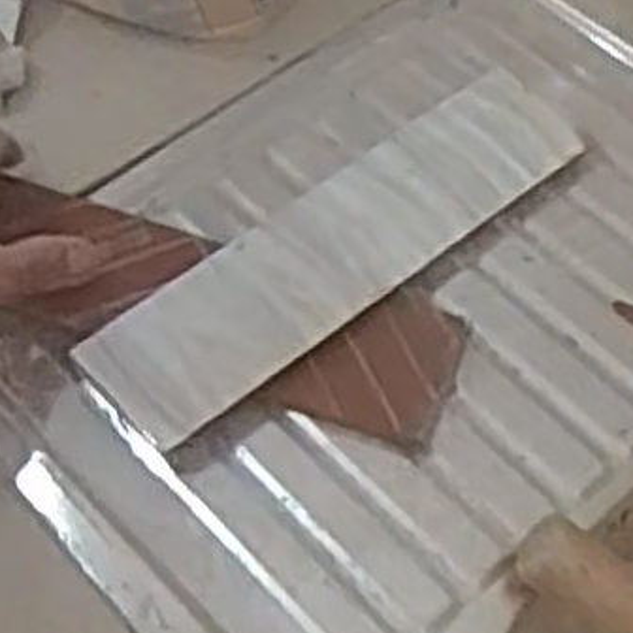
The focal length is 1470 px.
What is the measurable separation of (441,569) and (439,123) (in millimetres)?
258

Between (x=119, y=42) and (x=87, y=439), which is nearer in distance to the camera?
(x=87, y=439)

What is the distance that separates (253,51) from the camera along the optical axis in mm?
879

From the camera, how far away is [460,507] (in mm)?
706

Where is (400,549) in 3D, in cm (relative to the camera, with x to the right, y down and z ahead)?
(3.9, 10.9, 69.0)

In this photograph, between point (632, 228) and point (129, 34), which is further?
point (129, 34)

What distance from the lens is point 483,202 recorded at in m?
0.774

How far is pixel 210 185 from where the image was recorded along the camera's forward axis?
825 millimetres

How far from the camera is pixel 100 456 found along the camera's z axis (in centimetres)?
71.9

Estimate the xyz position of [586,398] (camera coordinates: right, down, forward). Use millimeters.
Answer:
(132, 40, 728)

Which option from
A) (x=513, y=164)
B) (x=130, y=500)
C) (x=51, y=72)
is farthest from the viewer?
(x=51, y=72)

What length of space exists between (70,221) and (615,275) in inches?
11.39

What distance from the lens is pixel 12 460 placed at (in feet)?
2.367

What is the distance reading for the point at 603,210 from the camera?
80.2 centimetres

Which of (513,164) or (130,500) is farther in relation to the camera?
(513,164)

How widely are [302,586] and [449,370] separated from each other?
0.137 meters

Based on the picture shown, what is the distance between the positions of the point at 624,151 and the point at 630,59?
0.075 metres

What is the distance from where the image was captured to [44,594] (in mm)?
668

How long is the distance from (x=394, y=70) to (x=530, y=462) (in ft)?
0.868

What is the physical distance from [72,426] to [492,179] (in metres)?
0.254

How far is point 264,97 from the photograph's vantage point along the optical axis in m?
0.854

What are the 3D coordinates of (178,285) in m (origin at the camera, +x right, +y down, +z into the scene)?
(-0.071, -0.016, 0.748)

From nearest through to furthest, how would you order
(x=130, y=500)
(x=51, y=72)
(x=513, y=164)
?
1. (x=130, y=500)
2. (x=513, y=164)
3. (x=51, y=72)
